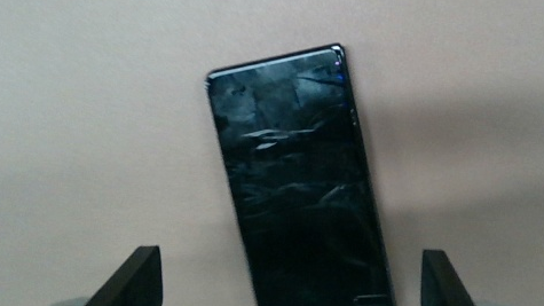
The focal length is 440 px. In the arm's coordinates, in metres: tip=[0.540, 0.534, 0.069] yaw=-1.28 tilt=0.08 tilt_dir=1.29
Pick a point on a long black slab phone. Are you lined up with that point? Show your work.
Long black slab phone: pixel (301, 206)
Where the gripper would land: (310, 206)
Gap right in the picture: about -0.004 m
Gap up in the picture: about -0.001 m
Picture right, in the arm's axes = (cos(yaw), sin(yaw)) = (cos(-1.28), sin(-1.28)) = (0.287, -0.958)
Picture up, in the arm's axes = (-sin(yaw), cos(yaw)) = (0.958, 0.287)
Move = gap right * picture right + gap up * picture up = -0.004 * (0.287, -0.958) + (-0.001) * (0.958, 0.287) = (-0.002, 0.004) m
Target = tip + move = (0.540, 0.534) + (-0.002, 0.004) = (0.538, 0.538) m
Length of the move = sqrt((-0.002)^2 + 0.004^2) = 0.004 m
Lined up (within 0.02 m)? 0.004 < 0.02, so yes
